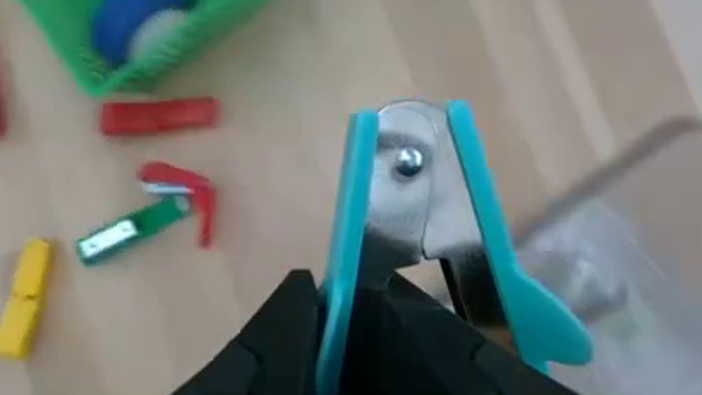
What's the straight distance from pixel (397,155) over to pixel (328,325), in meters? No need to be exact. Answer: approximately 0.03 meters
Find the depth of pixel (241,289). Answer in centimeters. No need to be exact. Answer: approximately 32 centimeters
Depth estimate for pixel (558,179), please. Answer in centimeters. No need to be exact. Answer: approximately 33 centimeters
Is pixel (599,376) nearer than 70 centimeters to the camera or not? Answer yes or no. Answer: yes
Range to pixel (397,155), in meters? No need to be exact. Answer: approximately 0.10 meters
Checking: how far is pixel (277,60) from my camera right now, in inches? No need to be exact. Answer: approximately 13 inches
